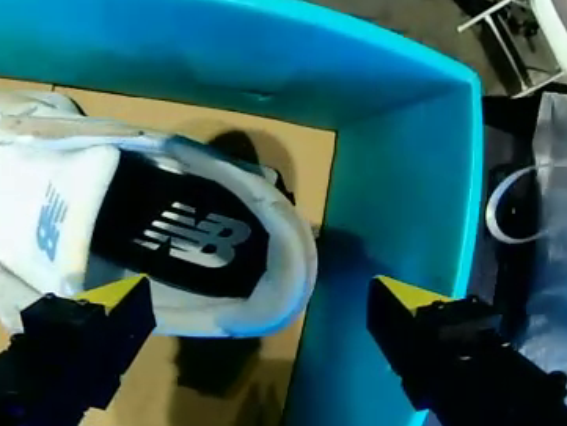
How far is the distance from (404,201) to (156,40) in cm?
13.3

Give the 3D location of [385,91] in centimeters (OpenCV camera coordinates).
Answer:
(4.8, -5.5, 14.1)

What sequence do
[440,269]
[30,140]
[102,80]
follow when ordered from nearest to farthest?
[30,140] < [440,269] < [102,80]

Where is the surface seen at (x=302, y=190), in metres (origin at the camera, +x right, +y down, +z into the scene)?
(0.014, -0.016, 0.237)

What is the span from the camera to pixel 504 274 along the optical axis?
31.6 cm

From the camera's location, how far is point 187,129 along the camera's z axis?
0.688 ft

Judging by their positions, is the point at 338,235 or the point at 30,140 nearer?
the point at 30,140

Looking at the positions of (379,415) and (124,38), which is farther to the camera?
(379,415)

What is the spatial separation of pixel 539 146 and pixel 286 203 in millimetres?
364

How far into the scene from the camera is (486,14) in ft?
3.62

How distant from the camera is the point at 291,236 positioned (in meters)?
0.11

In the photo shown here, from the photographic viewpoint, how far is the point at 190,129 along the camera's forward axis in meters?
0.21

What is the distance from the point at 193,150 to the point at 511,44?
2002 millimetres

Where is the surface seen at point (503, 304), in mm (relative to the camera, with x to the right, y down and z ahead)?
(259, 118, 320)

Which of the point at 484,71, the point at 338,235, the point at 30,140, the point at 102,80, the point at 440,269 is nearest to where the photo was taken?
the point at 30,140

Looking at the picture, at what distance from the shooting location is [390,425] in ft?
0.43

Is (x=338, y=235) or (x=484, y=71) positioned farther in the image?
(x=484, y=71)

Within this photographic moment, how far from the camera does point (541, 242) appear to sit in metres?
0.30

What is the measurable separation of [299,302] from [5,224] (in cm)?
11.6

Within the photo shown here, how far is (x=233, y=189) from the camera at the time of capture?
136 millimetres

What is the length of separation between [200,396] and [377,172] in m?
0.21

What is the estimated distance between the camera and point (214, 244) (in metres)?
0.17

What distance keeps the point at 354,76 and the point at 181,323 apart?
129 mm
